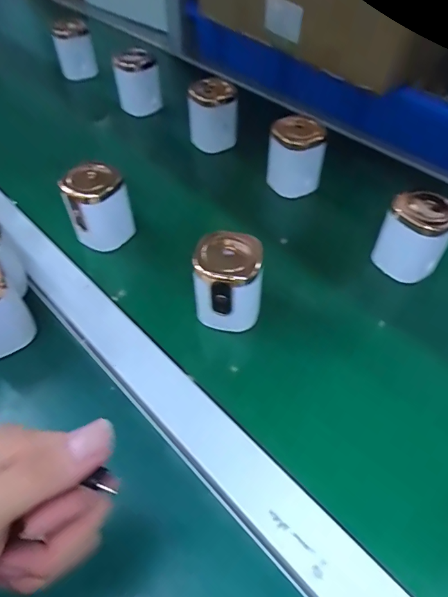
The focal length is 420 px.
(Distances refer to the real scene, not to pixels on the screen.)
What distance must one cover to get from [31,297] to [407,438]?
41.5 centimetres

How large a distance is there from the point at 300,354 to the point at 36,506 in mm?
339

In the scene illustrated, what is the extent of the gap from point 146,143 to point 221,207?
0.15 m

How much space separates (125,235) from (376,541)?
16.13 inches

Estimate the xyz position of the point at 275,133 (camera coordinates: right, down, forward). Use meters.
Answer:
(0.057, -0.182, 0.467)

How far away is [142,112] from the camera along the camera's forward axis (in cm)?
64.0

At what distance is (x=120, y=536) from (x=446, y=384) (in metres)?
0.36

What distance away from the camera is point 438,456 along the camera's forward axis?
44.3 centimetres

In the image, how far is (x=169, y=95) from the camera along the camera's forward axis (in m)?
0.66

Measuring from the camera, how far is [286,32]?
1.809ft

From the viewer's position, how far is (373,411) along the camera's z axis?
46.1 centimetres

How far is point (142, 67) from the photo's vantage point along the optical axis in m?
0.63

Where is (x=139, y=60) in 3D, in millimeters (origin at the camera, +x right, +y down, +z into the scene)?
(-124, -349, 621)

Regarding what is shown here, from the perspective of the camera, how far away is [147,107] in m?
0.64

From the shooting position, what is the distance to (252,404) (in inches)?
17.60

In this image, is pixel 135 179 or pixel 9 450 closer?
pixel 9 450

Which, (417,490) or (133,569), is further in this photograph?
(417,490)

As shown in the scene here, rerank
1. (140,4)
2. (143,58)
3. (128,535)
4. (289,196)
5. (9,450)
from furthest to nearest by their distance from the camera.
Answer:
(140,4)
(143,58)
(289,196)
(128,535)
(9,450)

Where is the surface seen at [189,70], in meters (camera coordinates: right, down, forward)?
(-0.056, -0.364, 0.675)

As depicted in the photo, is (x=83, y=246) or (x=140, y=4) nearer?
(x=83, y=246)

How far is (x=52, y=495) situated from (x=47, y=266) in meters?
0.27

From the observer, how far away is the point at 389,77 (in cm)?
48.1

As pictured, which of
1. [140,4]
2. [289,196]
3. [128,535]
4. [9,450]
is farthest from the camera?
[140,4]
